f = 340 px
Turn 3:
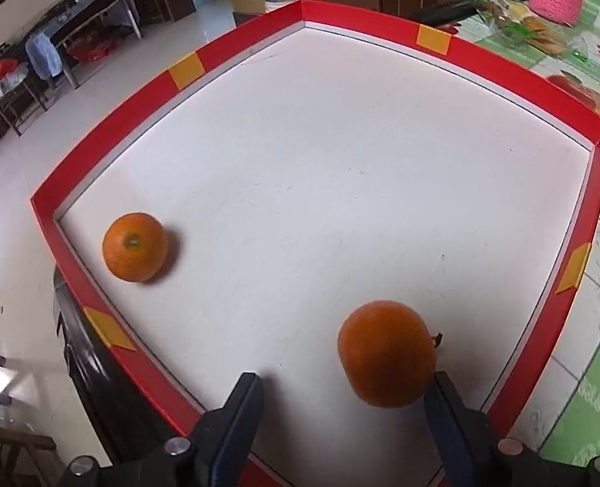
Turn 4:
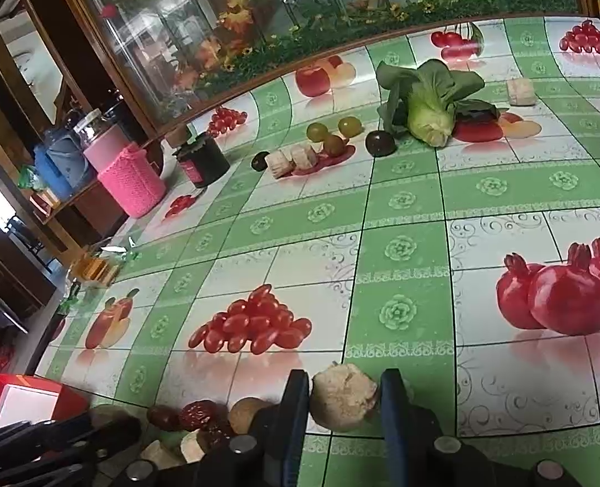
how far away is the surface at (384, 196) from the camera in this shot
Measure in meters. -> 0.258
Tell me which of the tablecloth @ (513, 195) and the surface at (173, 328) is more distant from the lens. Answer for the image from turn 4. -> surface at (173, 328)
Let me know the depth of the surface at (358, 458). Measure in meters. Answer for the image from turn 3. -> 0.101
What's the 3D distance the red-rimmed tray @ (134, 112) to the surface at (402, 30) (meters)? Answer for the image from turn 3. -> 0.194
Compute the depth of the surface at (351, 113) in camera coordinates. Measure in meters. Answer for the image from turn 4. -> 0.423
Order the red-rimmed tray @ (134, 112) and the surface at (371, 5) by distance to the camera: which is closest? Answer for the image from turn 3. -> red-rimmed tray @ (134, 112)
